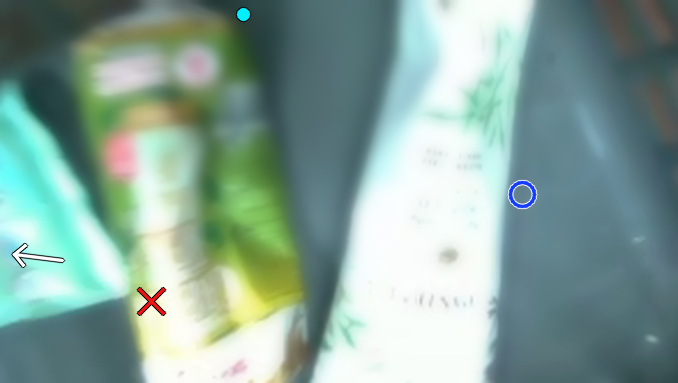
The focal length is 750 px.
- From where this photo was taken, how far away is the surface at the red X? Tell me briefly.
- About 25.1 centimetres from the camera.
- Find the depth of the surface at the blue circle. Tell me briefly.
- Depth: 30.0 centimetres.
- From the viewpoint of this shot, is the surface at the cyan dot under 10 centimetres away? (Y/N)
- N
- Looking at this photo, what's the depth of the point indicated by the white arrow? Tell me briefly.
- I'd say 27.0 centimetres.
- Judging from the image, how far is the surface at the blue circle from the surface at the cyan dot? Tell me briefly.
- Somewhere around 13.2 centimetres.
